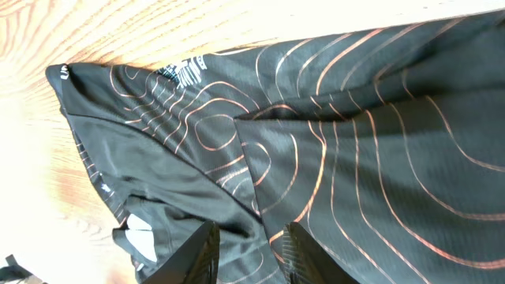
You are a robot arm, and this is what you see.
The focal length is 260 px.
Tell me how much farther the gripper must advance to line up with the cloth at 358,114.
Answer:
Roughly 5.4 cm.
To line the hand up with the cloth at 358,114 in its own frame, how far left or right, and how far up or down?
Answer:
5.6 cm right; 2.9 cm up.
